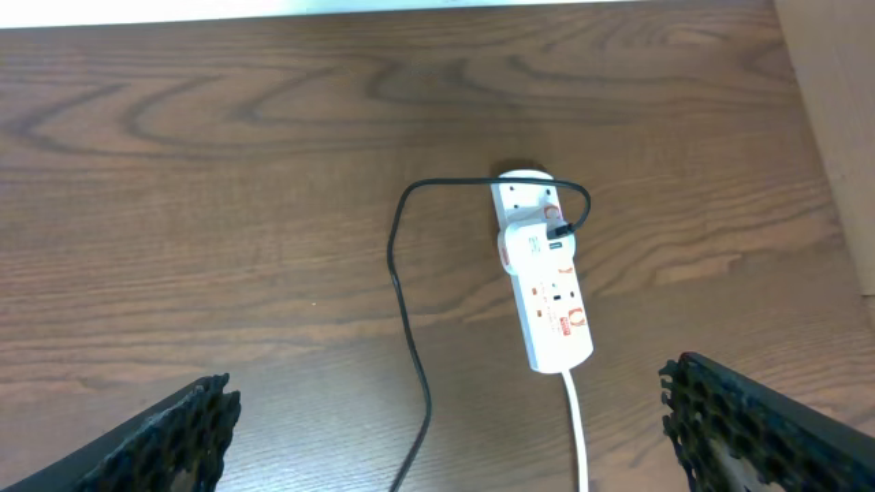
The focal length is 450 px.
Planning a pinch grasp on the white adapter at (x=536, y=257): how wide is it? 0.066 m
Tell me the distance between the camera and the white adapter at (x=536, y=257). 0.417 m
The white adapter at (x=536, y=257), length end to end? 0.191 m
